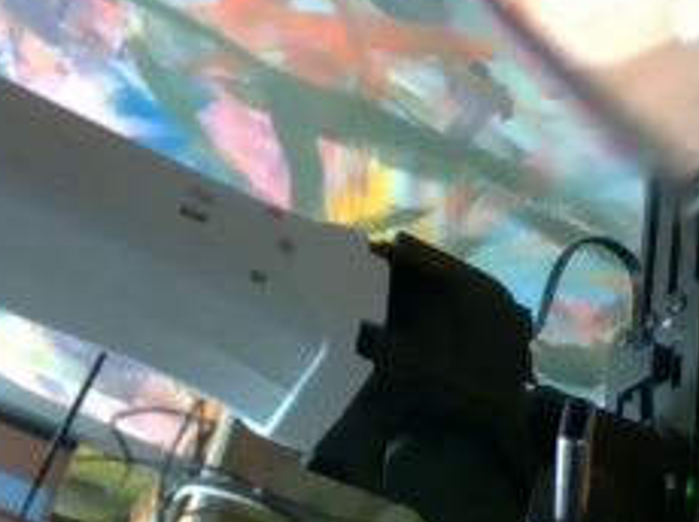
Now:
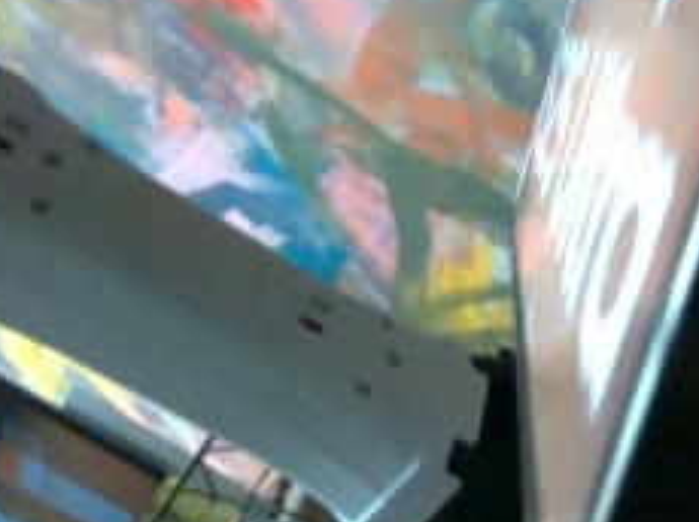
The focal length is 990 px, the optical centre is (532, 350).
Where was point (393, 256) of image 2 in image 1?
[286, 191]
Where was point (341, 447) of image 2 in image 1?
[241, 343]
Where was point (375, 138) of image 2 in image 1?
[252, 66]
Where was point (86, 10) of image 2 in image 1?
out of view
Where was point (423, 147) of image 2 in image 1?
[305, 71]
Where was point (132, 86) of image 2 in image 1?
out of view
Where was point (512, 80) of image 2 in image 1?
out of view
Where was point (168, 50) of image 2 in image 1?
out of view
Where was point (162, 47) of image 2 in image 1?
out of view
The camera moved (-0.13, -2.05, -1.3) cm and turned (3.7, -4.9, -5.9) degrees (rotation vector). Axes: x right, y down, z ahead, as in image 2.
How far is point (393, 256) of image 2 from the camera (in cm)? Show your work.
Same point in image 1: (286, 191)
Lens distortion: small
Without the rotation = (286, 191) rotated by (-3.7, 4.9, 5.9) degrees = (390, 239)
Disparity in y = 239 - 256 = -17 px
Pixels from centre = 239 - 350 = -111 px
Depth = (focal length * move down - pixels from centre * move ahead) / disparity = (990 * (-2.05) - (-111) * (-1.3)) / (-17) = (-2029.5 - 144.3) / (-17) = -2173.8 / (-17) = 127.9 cm
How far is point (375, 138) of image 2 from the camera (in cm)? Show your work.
Same point in image 1: (252, 66)
Lens distortion: small
Without the rotation = (252, 66) rotated by (-3.7, 4.9, 5.9) degrees = (371, 117)
Disparity in y = 117 - 138 = -21 px
Pixels from centre = 117 - 350 = -233 px
Depth = (focal length * move down - pixels from centre * move ahead) / disparity = (990 * (-2.05) - (-233) * (-1.3)) / (-21) = (-2029.5 - 302.9) / (-21) = -2332.4 / (-21) = 111.1 cm
